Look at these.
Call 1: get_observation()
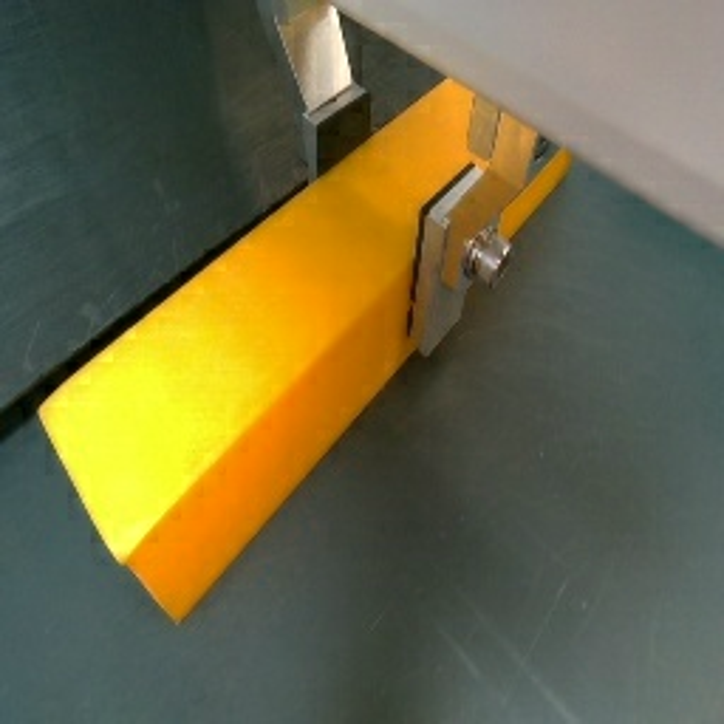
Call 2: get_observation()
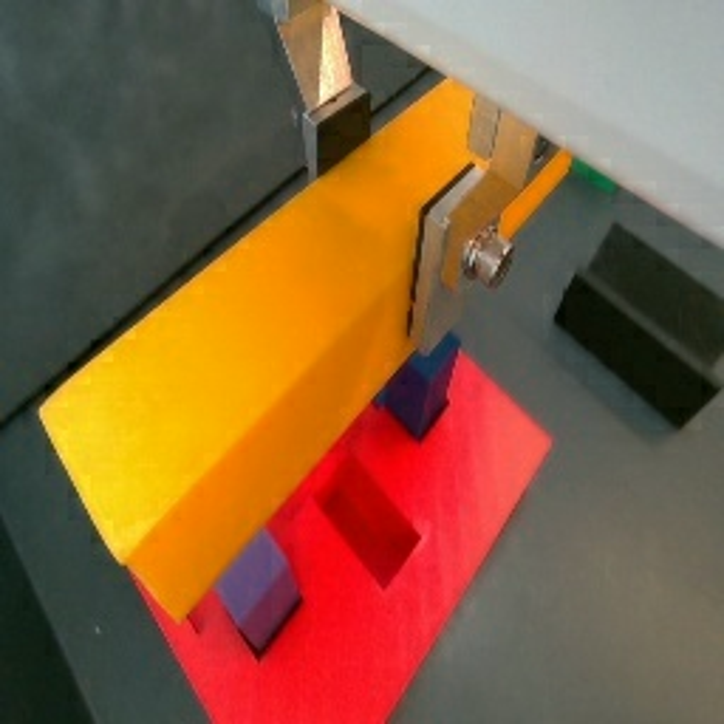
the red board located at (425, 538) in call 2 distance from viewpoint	0.266 meters.
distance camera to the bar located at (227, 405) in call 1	0.095 meters.
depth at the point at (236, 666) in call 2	0.237 meters.
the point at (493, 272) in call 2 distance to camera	0.123 meters.
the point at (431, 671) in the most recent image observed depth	0.284 meters.
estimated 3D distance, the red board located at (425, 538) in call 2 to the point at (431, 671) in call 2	0.073 meters.
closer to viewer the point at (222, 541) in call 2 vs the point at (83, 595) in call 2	The point at (222, 541) in call 2.
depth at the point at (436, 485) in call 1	0.126 meters.
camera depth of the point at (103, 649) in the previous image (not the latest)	0.109 meters.
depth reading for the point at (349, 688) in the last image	0.233 meters.
